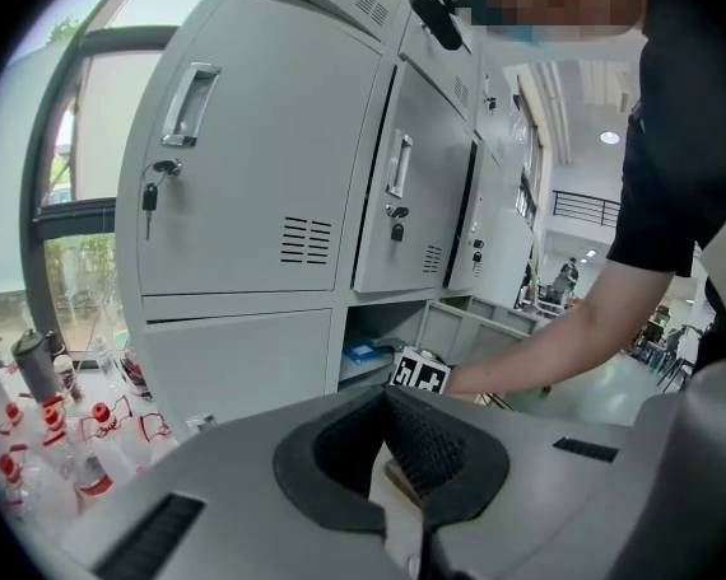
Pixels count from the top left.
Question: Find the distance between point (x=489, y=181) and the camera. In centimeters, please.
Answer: About 47.2 centimeters

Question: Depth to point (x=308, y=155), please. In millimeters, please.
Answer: About 224 millimeters

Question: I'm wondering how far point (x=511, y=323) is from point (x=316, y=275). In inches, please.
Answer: About 26.5 inches

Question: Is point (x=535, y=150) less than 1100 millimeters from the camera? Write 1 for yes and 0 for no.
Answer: 0

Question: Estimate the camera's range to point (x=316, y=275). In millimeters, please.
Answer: About 286 millimeters

